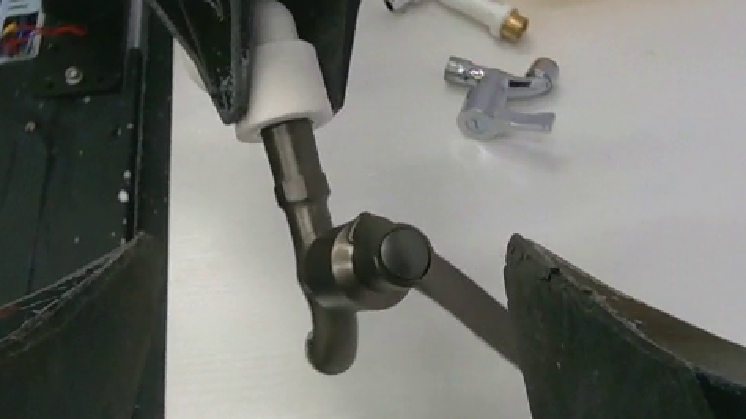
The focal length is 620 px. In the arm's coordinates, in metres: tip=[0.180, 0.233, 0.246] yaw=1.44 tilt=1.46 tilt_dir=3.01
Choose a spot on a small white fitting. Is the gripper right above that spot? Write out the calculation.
Small white fitting: at (288, 85)
Where the gripper would land: (341, 372)
Gap right in the image ≈ -0.017 m
Gap up in the image ≈ 0.082 m
Image right, in the arm's axes = (cos(yaw), sin(yaw)) = (cos(1.44), sin(1.44)) = (0.130, 0.991)
Image up, in the arm's axes = (-sin(yaw), cos(yaw)) = (-0.991, 0.130)
Move = gap right * image right + gap up * image up = -0.017 * (0.130, 0.991) + 0.082 * (-0.991, 0.130) = (-0.083, -0.006) m
New position = tip + move = (0.180, 0.233) + (-0.083, -0.006) = (0.097, 0.227) m
Length of the move = sqrt((-0.083)^2 + (-0.006)^2) = 0.083 m
Lined up (within 0.02 m)? 0.083 >= 0.02, so no
